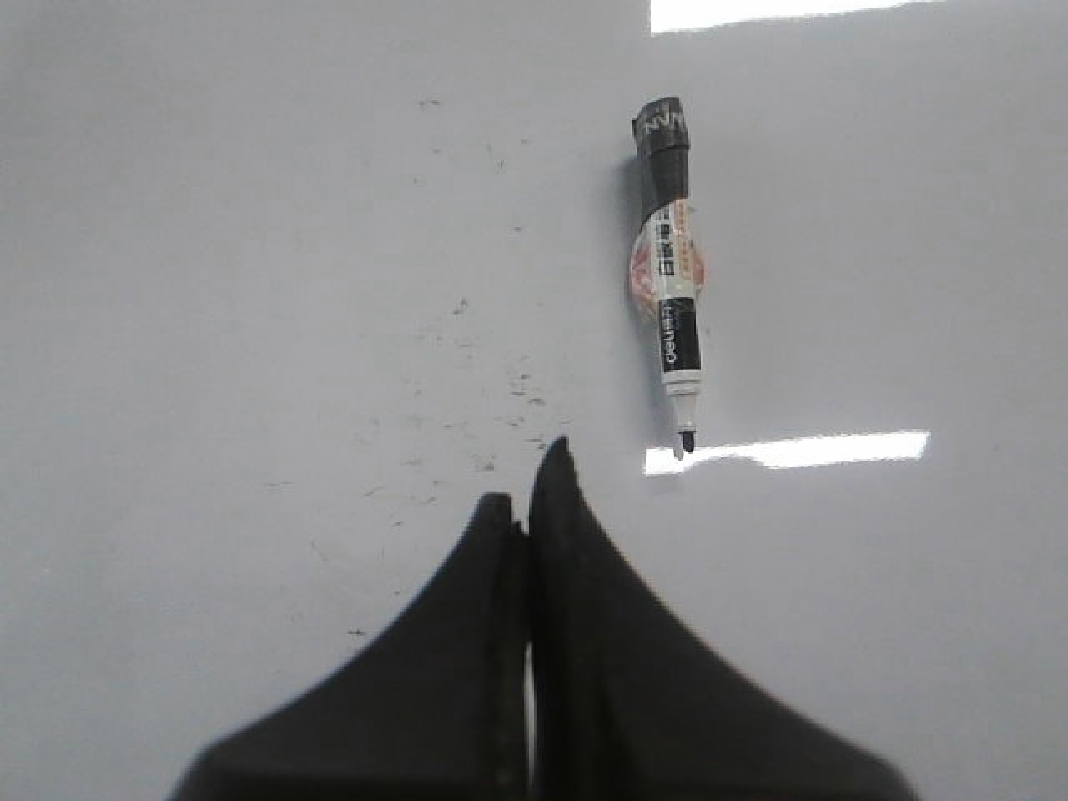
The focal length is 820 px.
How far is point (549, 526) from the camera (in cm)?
11.1
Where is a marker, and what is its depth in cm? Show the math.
Pixel: (676, 271)
Endpoints: (667, 97), (667, 397)
Apparent span = 397 − 97 = 300 px
Real span ≈ 11.7 cm
Distance from the camera = focal length × real span / apparent span = 820 × 11.7 / 300 = 32.0 cm
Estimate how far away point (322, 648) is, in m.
0.320
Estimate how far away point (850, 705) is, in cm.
30.6
